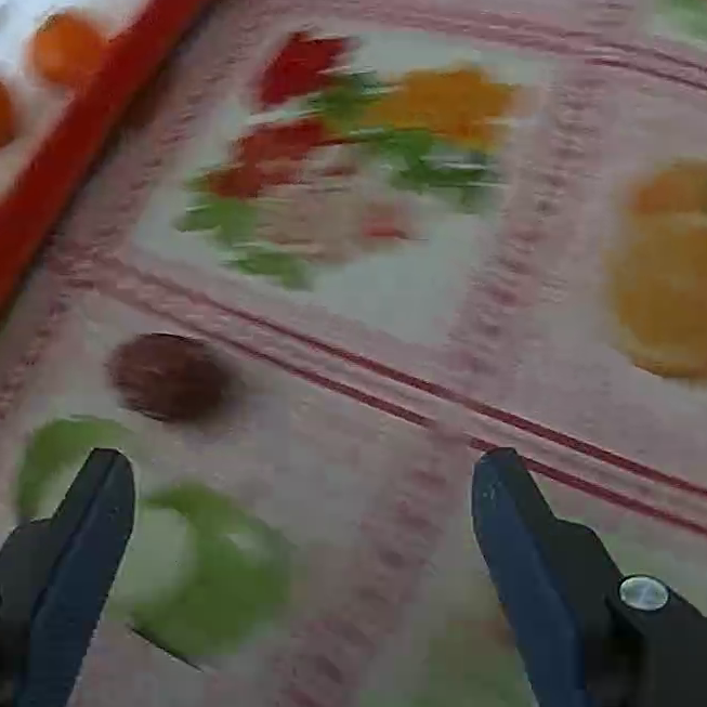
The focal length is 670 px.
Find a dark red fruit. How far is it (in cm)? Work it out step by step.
Position in the image: (168, 377)
Endpoints: (108, 363), (236, 395)
Apparent size = sqrt((236 - 108)^2 + (395 - 363)^2) = 132 px
Actual size ≈ 3.4 cm
Distance = focal length * actual size / apparent size = 670 * 3.4 / 132 = 17.3 cm
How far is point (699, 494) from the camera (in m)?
0.122
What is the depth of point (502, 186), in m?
0.171
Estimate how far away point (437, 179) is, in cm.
17.8
